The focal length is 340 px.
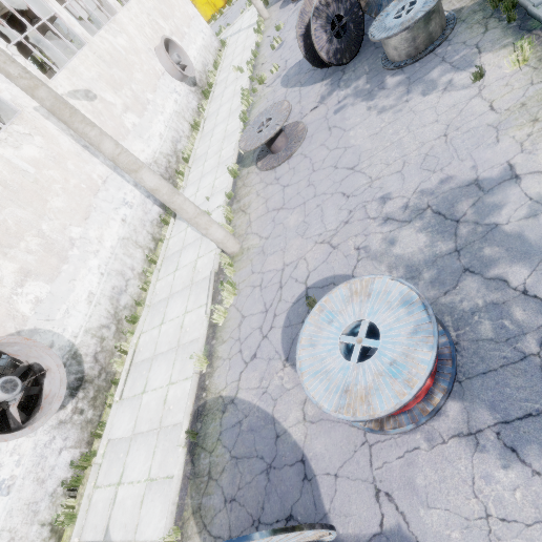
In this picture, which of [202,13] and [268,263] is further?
[202,13]

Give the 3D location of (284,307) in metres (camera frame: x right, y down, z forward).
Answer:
(0.30, 0.78, 7.10)

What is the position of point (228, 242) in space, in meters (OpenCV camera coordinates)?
(-1.12, -0.77, 9.24)

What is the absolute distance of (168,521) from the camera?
593 cm

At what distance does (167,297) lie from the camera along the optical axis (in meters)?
10.7

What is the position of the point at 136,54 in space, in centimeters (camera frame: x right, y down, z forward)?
(-638, -1035, 1701)

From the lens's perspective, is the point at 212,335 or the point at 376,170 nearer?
the point at 376,170

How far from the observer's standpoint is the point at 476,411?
12.9 feet

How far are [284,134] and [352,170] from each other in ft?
12.0

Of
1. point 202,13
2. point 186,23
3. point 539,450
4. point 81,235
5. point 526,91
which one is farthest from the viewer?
point 202,13

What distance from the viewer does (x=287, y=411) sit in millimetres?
5697

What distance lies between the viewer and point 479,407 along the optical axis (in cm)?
392

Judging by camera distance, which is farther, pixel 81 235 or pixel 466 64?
pixel 81 235

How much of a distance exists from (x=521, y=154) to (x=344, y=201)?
11.2 ft

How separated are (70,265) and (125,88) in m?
9.23

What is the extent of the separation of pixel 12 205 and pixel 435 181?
10763mm

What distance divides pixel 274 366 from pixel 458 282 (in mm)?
3571

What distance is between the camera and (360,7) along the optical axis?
1068 centimetres

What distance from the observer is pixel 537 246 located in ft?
14.6

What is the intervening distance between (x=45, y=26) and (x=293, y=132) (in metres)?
26.1

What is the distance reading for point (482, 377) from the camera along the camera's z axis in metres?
4.06

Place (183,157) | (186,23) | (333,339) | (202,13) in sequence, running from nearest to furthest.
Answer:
(333,339), (183,157), (186,23), (202,13)

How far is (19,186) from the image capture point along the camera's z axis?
401 inches
